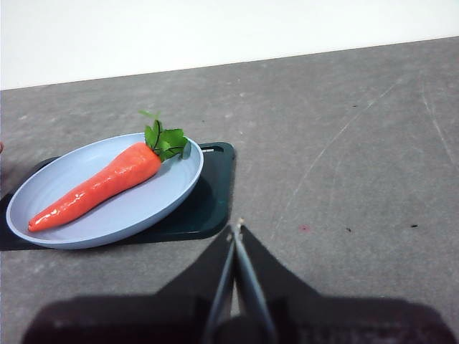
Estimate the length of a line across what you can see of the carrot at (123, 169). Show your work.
True size ≈ 16.8 cm
Edge pixels: (43, 229), (178, 129)
Apparent size = sqrt((178 - 43)^2 + (229 - 129)^2) = 168 px
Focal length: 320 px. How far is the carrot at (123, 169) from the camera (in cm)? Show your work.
Depth = focal length * true size / apparent size = 320 * 16.8 / 168 = 32.0 cm
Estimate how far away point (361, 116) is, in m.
0.438
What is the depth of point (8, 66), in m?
0.762
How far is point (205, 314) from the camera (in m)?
0.068
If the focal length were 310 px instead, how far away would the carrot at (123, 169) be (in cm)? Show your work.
Depth = focal length * true size / apparent size = 310 * 16.8 / 168 = 31.0 cm
